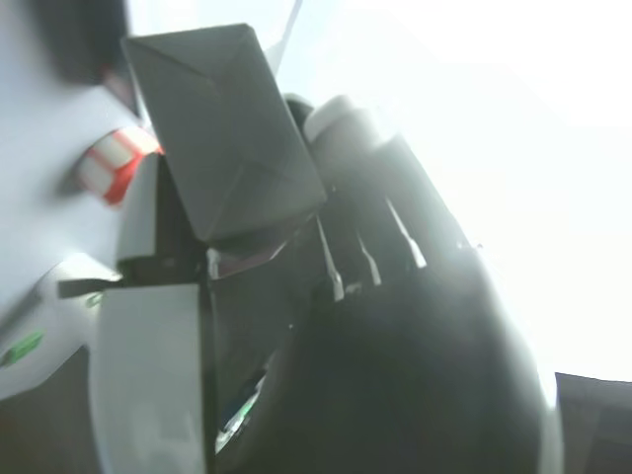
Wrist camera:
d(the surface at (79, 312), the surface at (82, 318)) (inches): 0.3
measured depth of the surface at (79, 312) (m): 0.338
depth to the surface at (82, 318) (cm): 33.9
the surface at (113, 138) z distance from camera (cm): 23.4
